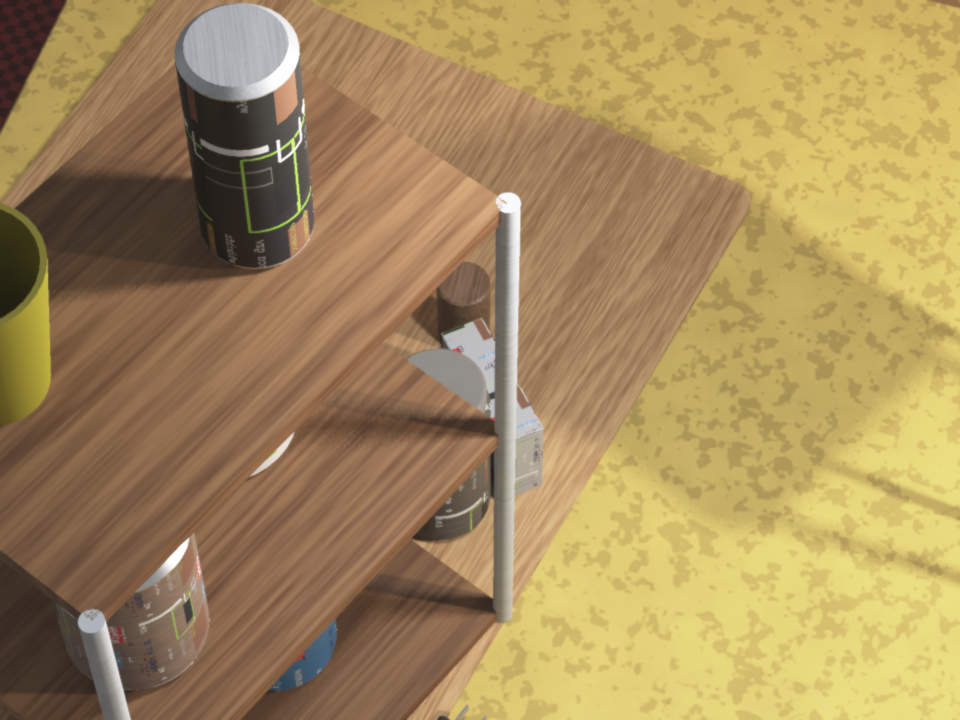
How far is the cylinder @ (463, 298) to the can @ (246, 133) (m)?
about 0.53 m
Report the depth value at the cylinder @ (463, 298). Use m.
about 1.70 m
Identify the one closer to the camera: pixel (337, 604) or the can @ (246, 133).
the can @ (246, 133)
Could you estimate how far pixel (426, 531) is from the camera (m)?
about 1.66 m
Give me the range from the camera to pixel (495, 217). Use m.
about 1.29 m
